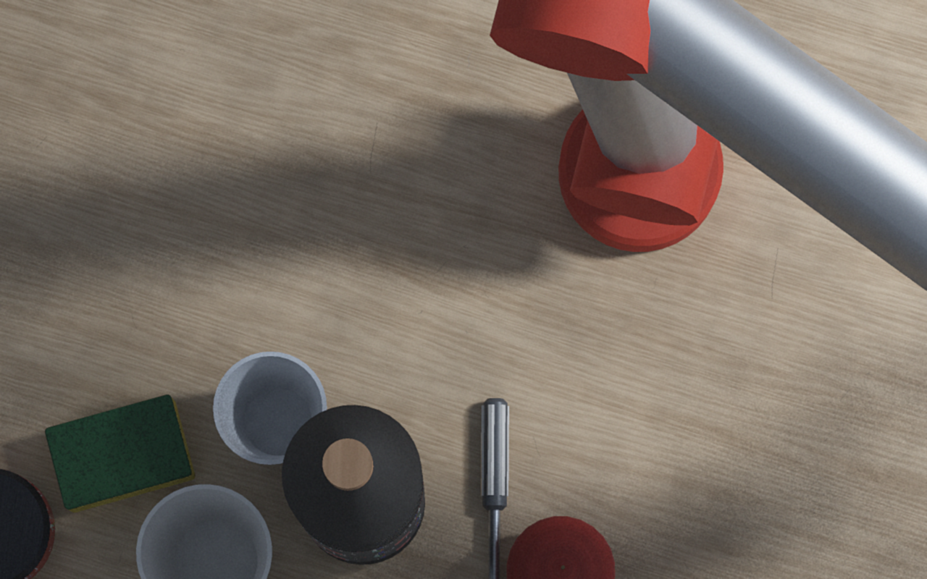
> The bottle at pixel column 355, row 483 and the cup at pixel column 266, row 404: which one is nearer to the camera?
the bottle
> Give me the depth of the sponge at pixel column 119, row 453.
203 centimetres
> The spot at column 59, row 488: more than 90 centimetres from the lens or not? Reply YES or NO.
YES
> How far away does the screwdriver at pixel column 495, row 473 sit from the point where this was shot?
205 centimetres
> Guess how far the spot at column 909, row 16 is from the lens.
212 centimetres
> Give the 3D distance separating the bottle at pixel column 355, row 483 and the sponge at pixel column 119, row 453.
33 centimetres
> For this image, determine the depth of the spot at column 795, row 36.
211 centimetres
> What's the camera depth reading for the spot at column 553, row 569?
199 centimetres
